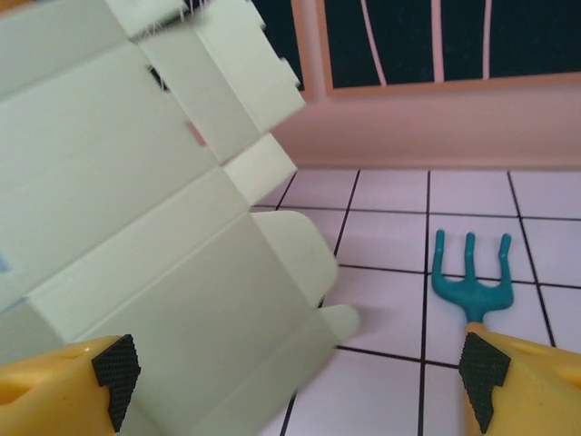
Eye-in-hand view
Prompt: Say how far the teal hand rake seen at (471, 282) is from the box panel seen at (136, 227).
Response: 302 millimetres.

Prompt: From where this photo was taken, how far away is the teal hand rake seen at (471, 282)?
Response: 344 millimetres.

Prompt: I need the actual distance from the spot at pixel (309, 308) to the spot at pixel (469, 86), not the on-screen one.
Response: 367 millimetres.

Prompt: the camera and the box panel seen at (136, 227) less than 420 millimetres apart? Answer yes or no.
Response: Yes.

Prompt: How far from the camera would you say the spot at pixel (339, 67) is?
Response: 498 millimetres.

Prompt: Let me know the depth of the spot at pixel (325, 269).
Response: 293 millimetres.

Prompt: the depth at the spot at pixel (175, 63)?
Response: 247 millimetres.

